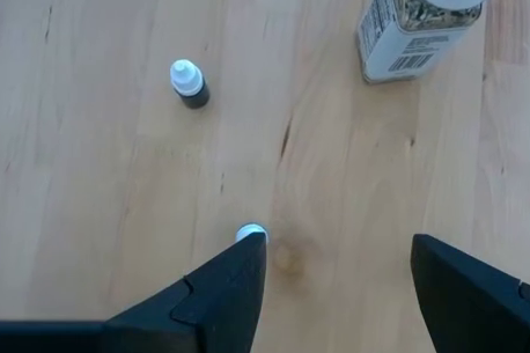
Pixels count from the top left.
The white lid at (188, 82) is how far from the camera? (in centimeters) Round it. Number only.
21
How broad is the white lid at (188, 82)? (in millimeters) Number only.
17
